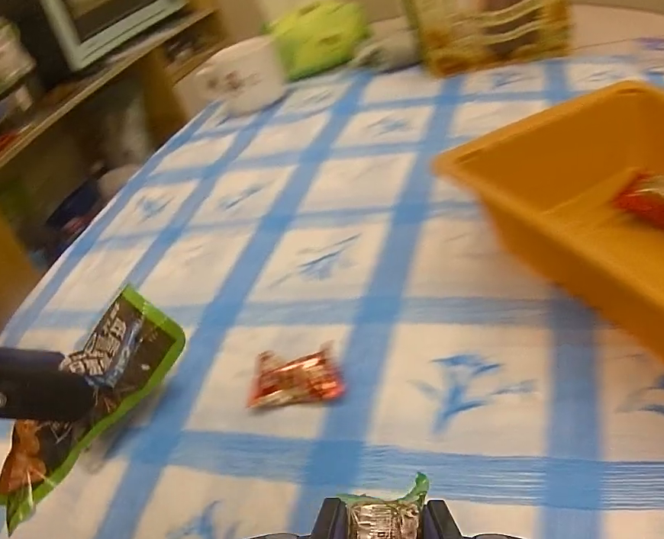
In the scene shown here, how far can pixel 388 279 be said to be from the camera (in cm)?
38.0

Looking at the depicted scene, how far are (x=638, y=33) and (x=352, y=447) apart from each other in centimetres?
71.2

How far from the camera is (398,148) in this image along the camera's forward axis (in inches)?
20.83

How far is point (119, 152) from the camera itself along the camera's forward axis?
4.539ft

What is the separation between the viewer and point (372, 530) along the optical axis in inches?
4.66

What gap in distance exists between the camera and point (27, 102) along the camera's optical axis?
102.8 centimetres

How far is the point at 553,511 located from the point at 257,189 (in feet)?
1.320

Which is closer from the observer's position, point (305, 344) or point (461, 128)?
point (305, 344)

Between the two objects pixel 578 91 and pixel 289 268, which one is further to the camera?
pixel 578 91

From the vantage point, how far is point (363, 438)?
0.933 feet

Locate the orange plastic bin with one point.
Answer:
[546, 208]

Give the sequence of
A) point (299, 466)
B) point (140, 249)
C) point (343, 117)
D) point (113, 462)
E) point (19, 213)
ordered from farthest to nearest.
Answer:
point (19, 213), point (343, 117), point (140, 249), point (113, 462), point (299, 466)

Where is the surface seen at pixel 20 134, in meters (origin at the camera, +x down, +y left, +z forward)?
(-0.278, 0.584, 0.951)

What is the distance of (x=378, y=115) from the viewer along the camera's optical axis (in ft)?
1.974

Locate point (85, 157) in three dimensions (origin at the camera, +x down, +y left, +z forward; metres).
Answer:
(-0.339, 0.694, 1.499)

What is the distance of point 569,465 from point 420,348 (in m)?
0.113

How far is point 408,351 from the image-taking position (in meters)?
0.324

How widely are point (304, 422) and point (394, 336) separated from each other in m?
0.075
